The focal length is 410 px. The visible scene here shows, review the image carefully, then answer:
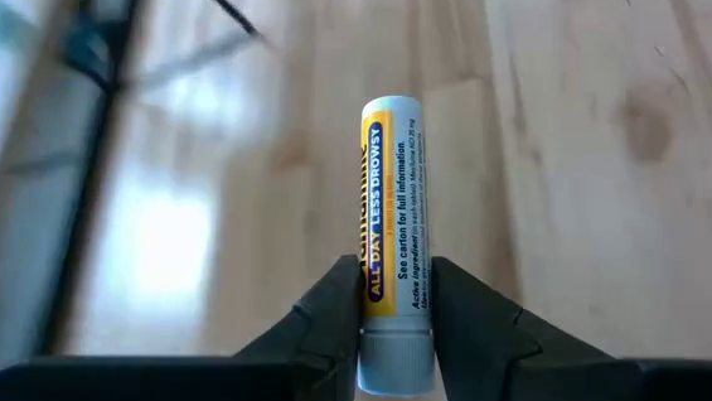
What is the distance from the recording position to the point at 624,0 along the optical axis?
212mm

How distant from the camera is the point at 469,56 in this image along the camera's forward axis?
0.820ft

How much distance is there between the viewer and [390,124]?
111 mm

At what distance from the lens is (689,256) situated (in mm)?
165

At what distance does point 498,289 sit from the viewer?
200 millimetres

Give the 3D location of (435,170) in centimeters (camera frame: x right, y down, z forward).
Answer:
(4.6, -1.7, 23.8)

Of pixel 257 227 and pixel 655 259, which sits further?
pixel 257 227

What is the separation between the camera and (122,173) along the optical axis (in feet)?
1.360

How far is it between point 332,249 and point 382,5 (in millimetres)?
184

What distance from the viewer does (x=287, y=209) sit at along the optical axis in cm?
28.6

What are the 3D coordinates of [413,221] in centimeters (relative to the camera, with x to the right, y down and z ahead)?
(1.4, 0.5, 10.1)

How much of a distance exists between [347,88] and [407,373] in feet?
0.783

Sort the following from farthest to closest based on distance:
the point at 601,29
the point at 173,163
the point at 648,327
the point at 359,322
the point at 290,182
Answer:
the point at 173,163, the point at 290,182, the point at 601,29, the point at 648,327, the point at 359,322

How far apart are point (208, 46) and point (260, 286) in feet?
0.866

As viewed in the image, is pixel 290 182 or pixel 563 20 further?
pixel 290 182

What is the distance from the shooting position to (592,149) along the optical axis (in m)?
0.197

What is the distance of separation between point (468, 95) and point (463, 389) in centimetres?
19.7

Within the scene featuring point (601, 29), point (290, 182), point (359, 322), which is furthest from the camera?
point (290, 182)

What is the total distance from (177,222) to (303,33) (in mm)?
190

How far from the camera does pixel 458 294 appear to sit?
81 mm

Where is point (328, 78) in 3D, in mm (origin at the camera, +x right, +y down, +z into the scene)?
(-21, -91, 308)

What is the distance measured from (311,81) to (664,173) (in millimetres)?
234
